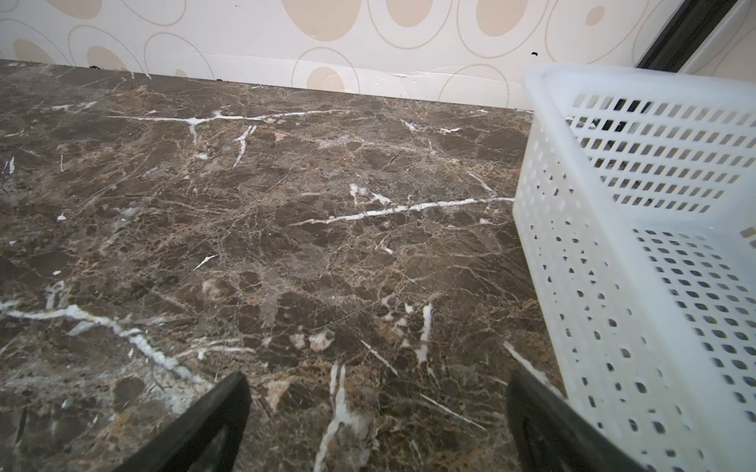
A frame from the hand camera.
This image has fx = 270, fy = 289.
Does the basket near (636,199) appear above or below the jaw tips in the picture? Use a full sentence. In the picture, the basket near (636,199) is above the jaw tips.
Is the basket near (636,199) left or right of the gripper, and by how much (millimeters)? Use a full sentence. The off-center distance of the basket near (636,199) from the gripper centerline is 229 millimeters to the right.
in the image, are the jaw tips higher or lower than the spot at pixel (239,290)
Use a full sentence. In the image, the jaw tips appear lower than the spot at pixel (239,290).
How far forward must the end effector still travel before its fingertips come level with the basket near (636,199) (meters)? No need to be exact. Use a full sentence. Projected onto the approach axis, the distance from the fingertips to the basket near (636,199) comes to 0.16 meters.
